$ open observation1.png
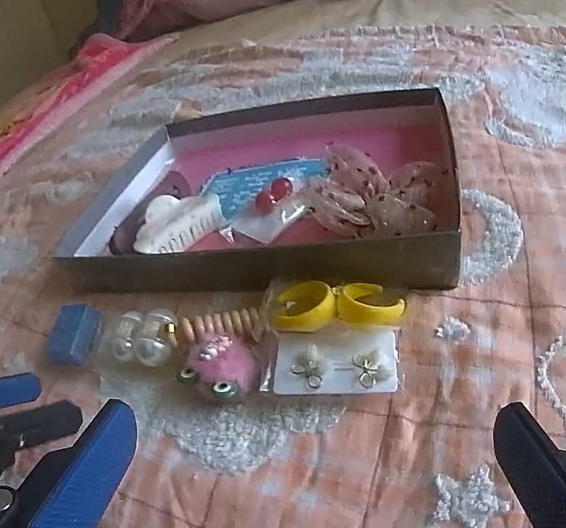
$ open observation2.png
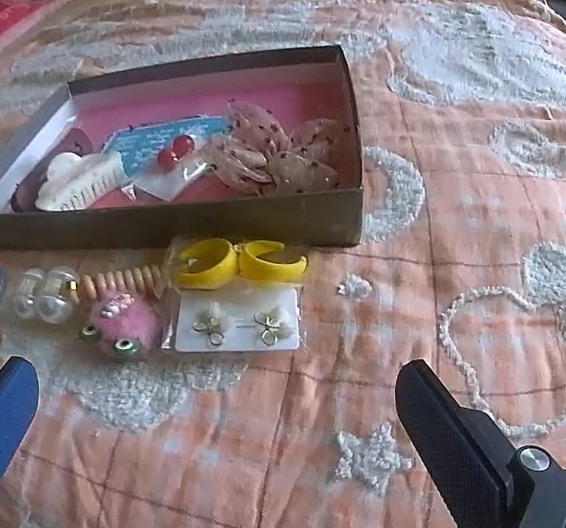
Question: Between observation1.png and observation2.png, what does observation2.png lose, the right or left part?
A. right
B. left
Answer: B

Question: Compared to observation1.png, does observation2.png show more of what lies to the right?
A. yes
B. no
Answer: A

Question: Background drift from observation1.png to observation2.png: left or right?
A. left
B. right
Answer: A

